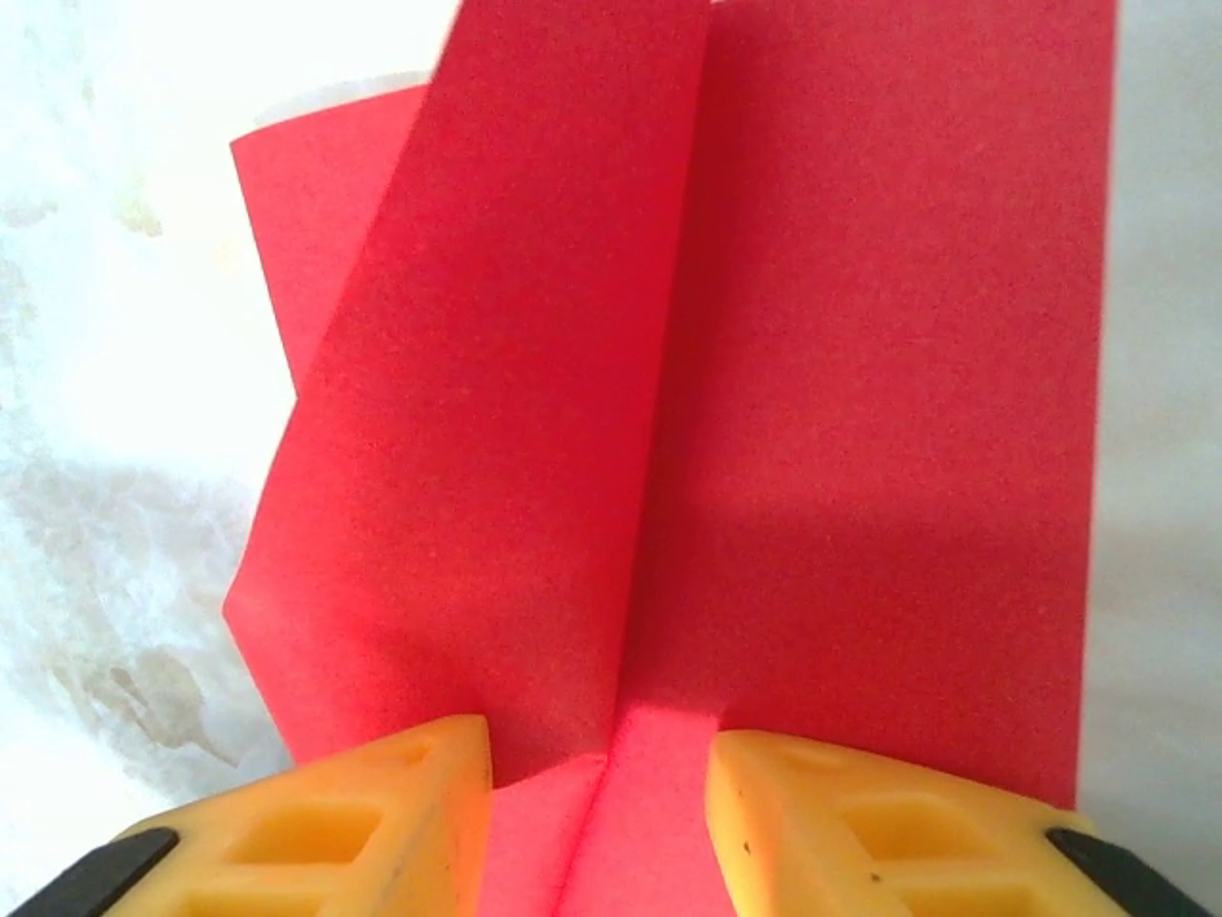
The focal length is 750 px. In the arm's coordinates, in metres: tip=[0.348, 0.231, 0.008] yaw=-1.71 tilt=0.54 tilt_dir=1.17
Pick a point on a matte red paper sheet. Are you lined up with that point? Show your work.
Matte red paper sheet: at (690, 314)
Where the gripper would land: (617, 750)
Error right in the picture ≈ 0.008 m
Error up in the picture ≈ 0.055 m
Picture right, in the arm's axes = (cos(yaw), sin(yaw)) = (cos(-1.71), sin(-1.71)) = (-0.139, -0.990)
Picture up, in the arm's axes = (-sin(yaw), cos(yaw)) = (0.990, -0.139)
Move = error right × picture right + error up × picture up = 0.008 × (-0.139, -0.990) + 0.055 × (0.990, -0.139) = (0.053, -0.016) m
Target = tip + move = (0.348, 0.231) + (0.053, -0.016) = (0.401, 0.215) m
Length of the move = √(0.053² + (-0.016)²) = 0.055 m
Lined up (within 0.02 m)? 0.055 ≥ 0.02, so no
